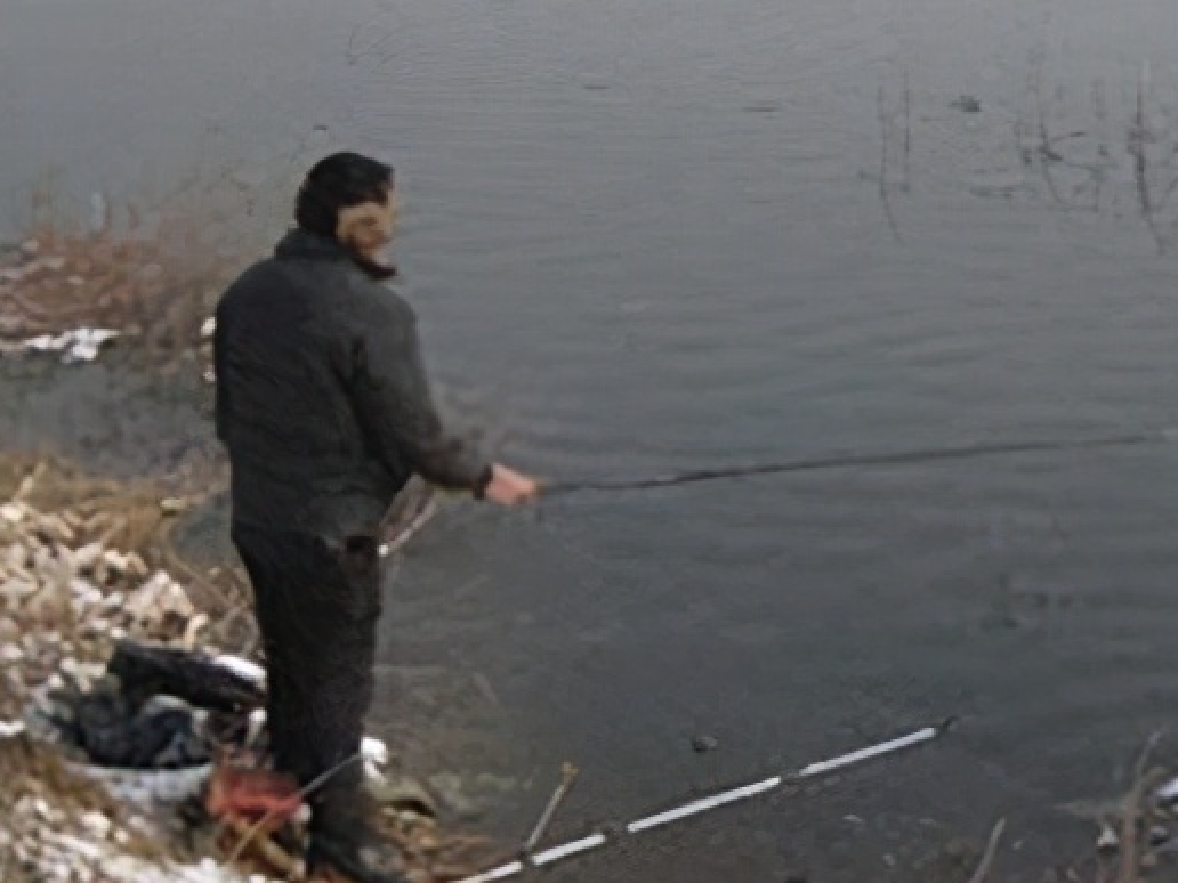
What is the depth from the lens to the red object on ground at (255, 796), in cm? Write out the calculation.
Opposite edges: (206, 794), (306, 807)
Real size across the line of sight ~ 27.8 cm
Size in the image = sqrt((306 - 206)**2 + (807 - 794)**2) = 101 px
Focal length ~ 3060 px
Distance = focal length * real size / size in the image = 3060 * 27.8 / 101 = 842.3 cm
